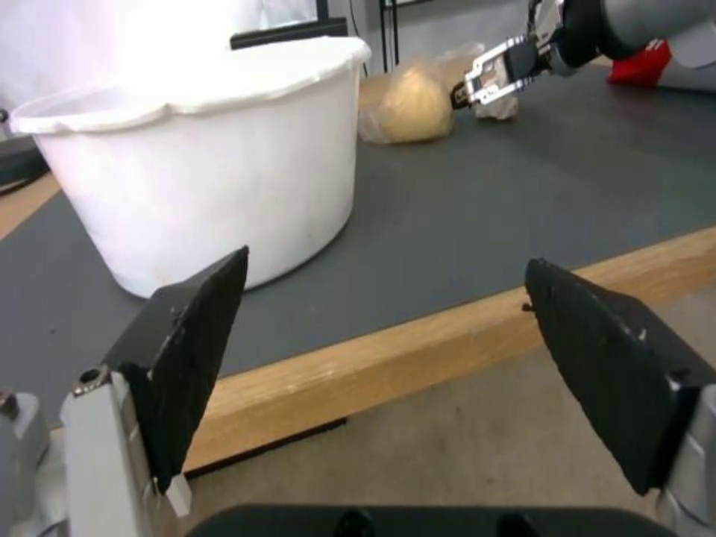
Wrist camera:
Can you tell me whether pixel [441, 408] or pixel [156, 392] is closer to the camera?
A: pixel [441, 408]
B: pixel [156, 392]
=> B
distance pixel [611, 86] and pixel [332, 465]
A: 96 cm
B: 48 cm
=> A
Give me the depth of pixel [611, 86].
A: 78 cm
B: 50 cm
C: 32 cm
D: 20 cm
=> B
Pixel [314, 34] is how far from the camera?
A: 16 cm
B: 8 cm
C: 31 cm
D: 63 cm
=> D
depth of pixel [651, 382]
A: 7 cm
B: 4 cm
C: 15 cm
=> A
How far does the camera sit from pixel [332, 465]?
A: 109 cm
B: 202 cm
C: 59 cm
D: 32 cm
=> A
